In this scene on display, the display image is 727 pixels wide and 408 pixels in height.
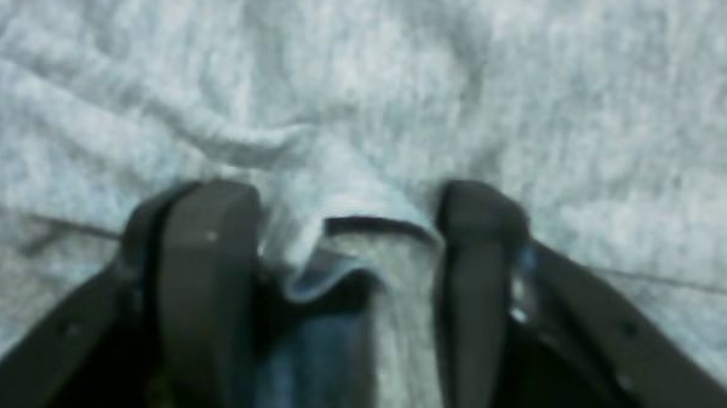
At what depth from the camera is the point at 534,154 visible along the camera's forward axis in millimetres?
112

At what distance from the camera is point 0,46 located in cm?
12.2

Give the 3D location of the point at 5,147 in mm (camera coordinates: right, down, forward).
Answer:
(-61, -9, 117)

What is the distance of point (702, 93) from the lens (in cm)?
11.2

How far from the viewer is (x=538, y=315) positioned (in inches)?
3.23

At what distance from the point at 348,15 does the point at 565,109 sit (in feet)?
0.133

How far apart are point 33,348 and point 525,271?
0.201 ft

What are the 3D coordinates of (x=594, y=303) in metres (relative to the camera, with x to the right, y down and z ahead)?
(0.028, 0.012, 0.080)

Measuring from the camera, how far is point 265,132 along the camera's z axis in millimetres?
115

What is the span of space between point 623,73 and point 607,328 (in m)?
0.054

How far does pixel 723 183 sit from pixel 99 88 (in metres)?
0.108

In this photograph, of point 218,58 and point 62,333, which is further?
point 218,58

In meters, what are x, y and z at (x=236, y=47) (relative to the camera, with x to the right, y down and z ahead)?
(-0.022, -0.027, 0.121)

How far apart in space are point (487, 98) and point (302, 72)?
0.105 ft

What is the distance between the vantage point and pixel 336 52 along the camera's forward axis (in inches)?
4.62

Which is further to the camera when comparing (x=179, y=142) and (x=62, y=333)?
(x=179, y=142)

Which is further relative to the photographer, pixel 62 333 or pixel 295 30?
pixel 295 30

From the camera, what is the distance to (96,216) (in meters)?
0.114

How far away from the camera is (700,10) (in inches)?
4.46

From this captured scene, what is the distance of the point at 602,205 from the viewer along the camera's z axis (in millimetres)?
110
